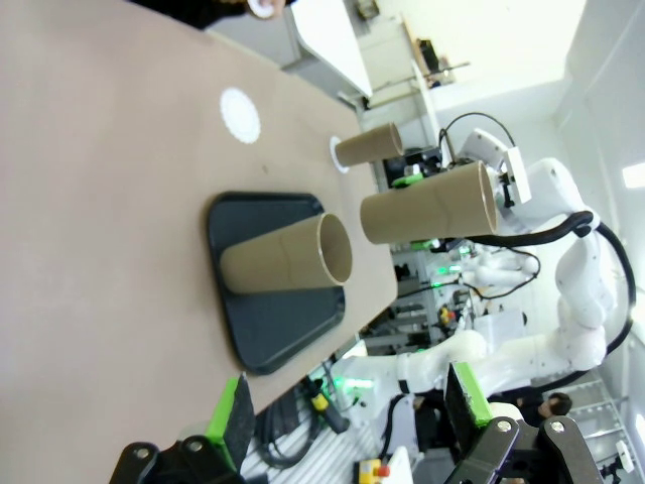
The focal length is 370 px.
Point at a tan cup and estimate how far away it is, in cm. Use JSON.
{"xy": [305, 254], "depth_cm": 39.2}
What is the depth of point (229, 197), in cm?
50.1
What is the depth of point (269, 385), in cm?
50.0
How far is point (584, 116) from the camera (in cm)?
314.6
